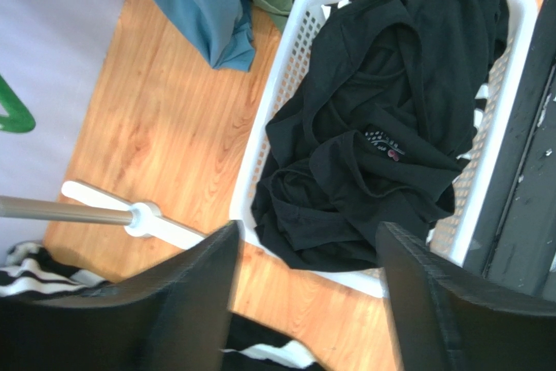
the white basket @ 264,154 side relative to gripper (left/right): left
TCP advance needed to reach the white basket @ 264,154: 8.7 in
